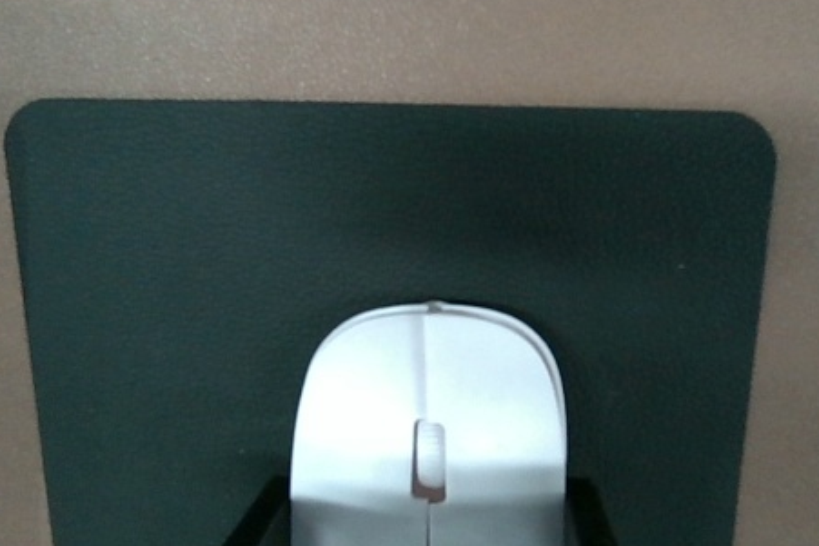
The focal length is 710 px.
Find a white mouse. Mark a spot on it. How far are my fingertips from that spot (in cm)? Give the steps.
Where the fingertips would meet: at (430, 536), depth ≈ 16.4 cm
White mouse: at (429, 421), depth ≈ 13.9 cm
Forward = object depth − fingertip depth = 13.9 − 16.4 = -2.5 cm
Right of the fingertips ≈ 0.1 cm
Down from the fingertips ≈ -3.2 cm
Total distance = √(forward² + right² + down²) = √((-2.5)² + 0.1² + (-3.2)²) = 4.1 cm
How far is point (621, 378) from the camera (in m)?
0.159
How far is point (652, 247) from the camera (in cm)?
15.2
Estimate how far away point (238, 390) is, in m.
0.161
